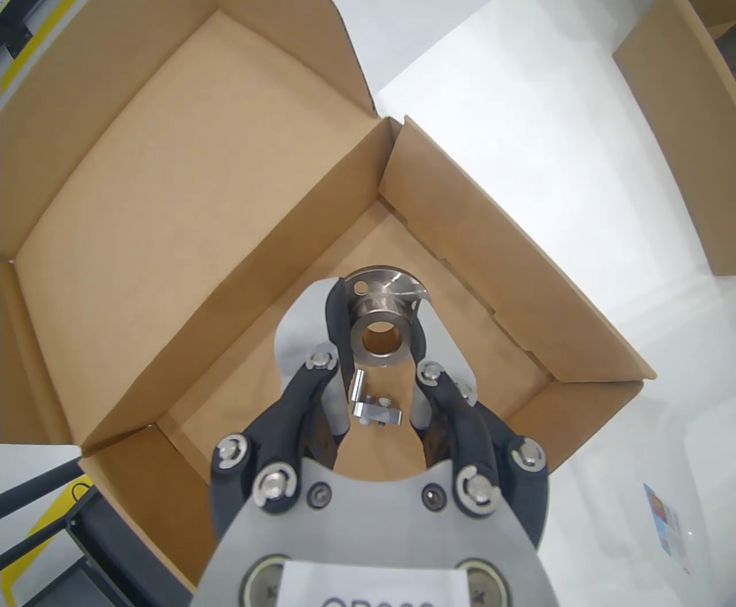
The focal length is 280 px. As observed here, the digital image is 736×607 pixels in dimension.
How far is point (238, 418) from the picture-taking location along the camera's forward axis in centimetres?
23.4

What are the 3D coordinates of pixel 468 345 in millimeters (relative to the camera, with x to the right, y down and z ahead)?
(85, 31, 219)

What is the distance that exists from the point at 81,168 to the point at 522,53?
0.376m

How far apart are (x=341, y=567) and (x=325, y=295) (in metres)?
0.092

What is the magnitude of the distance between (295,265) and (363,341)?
0.102 m

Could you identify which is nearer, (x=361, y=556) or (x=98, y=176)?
(x=361, y=556)

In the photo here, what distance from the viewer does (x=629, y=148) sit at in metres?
0.202

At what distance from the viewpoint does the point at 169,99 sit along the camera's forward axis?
0.654 ft

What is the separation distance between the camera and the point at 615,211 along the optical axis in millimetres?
206

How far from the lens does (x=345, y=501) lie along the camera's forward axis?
6.0 cm

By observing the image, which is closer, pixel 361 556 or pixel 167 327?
pixel 361 556

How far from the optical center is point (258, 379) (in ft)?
0.764

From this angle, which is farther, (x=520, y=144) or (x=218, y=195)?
(x=520, y=144)

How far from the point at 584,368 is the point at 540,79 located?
0.225 meters

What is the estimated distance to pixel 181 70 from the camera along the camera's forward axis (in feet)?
0.662

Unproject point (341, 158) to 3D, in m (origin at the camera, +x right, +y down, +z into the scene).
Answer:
(-0.012, -0.086, 0.159)

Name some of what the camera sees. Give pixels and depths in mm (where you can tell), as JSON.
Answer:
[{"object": "metal flanged bushing", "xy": [376, 324]}, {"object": "small metal bracket", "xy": [374, 410], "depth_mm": 208}]

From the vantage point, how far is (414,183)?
0.184 meters
